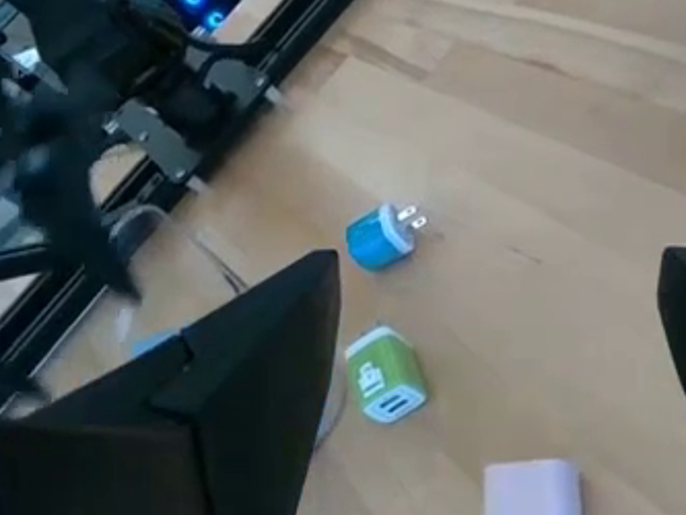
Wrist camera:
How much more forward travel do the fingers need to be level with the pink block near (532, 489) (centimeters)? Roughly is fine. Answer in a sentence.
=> The forward offset of the pink block near (532, 489) from the gripper's fingertips along the gripper's axis is 13 cm.
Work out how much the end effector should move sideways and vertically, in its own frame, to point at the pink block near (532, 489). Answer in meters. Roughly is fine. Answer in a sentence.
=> The in-plane displacement from the gripper axis to the pink block near (532, 489) amounts to 0.03 m right and 0.18 m down.
